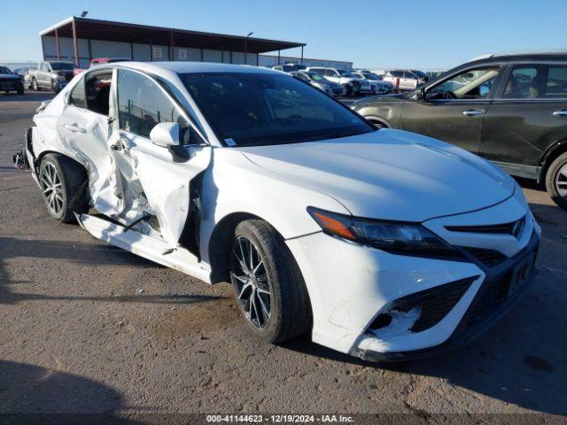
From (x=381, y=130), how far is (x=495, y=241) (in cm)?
171

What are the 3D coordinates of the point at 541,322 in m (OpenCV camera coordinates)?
(1.70, 0.72, 3.10)

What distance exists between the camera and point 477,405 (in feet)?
7.80

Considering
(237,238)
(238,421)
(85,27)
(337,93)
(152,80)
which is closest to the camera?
(238,421)

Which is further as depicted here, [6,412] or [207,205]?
[207,205]

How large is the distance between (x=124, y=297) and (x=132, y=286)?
0.16m

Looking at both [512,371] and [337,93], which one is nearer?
[512,371]

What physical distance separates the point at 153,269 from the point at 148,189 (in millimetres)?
828

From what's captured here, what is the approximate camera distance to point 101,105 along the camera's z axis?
4301 millimetres

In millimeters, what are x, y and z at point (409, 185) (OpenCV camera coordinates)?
(690, -148, 2576)

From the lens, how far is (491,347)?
2836 millimetres

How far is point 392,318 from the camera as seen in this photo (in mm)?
2348

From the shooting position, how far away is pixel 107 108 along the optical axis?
13.8 ft

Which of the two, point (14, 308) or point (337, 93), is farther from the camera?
point (337, 93)

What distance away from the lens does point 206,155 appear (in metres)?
2.97

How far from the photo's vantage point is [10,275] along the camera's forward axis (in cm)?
380

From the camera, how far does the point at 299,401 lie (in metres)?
2.41

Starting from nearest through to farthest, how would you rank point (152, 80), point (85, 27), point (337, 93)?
point (152, 80) → point (337, 93) → point (85, 27)

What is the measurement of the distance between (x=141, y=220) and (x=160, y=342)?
1145 millimetres

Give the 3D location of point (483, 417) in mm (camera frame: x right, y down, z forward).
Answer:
(972, 997, 2293)

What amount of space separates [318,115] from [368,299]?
1931 millimetres

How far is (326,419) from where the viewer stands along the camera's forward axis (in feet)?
7.52

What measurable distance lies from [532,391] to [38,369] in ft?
8.80
